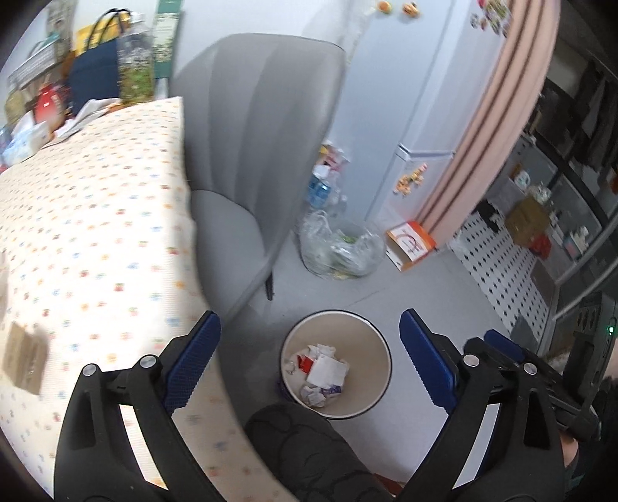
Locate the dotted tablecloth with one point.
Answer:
(96, 216)

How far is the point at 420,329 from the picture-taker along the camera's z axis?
91mm

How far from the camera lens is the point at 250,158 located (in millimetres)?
538

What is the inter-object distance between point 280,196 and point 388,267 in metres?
0.875

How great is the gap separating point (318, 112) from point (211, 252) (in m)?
0.376

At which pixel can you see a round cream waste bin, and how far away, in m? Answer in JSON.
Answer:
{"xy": [380, 357], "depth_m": 0.484}

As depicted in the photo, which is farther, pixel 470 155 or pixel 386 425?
pixel 470 155

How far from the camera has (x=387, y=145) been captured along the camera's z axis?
828 mm

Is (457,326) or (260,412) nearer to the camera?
(260,412)

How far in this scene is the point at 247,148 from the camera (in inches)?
20.94

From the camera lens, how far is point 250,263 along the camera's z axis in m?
0.522

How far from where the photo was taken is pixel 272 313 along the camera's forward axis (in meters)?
0.912

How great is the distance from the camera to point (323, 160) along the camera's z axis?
108.0 centimetres

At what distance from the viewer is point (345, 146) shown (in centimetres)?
102.4

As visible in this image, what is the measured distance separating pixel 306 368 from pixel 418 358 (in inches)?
24.00

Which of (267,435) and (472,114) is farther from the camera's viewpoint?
(472,114)

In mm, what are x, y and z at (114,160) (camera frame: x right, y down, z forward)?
(-261, -117, 224)

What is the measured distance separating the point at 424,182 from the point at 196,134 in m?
0.970

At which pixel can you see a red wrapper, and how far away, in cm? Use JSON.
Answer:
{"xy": [306, 365], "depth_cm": 62.1}

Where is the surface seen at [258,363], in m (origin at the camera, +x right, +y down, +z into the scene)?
(-0.181, 0.424, 0.775)
